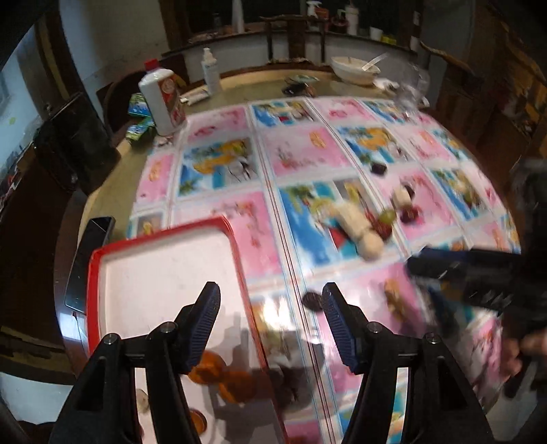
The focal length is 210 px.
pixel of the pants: no pants in view
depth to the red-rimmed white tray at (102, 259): 8.8 in
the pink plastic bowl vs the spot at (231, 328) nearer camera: not in view
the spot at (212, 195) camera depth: 11.5 in
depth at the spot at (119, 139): 19.4 in
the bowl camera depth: 19.9 in
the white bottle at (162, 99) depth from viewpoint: 12.7 in
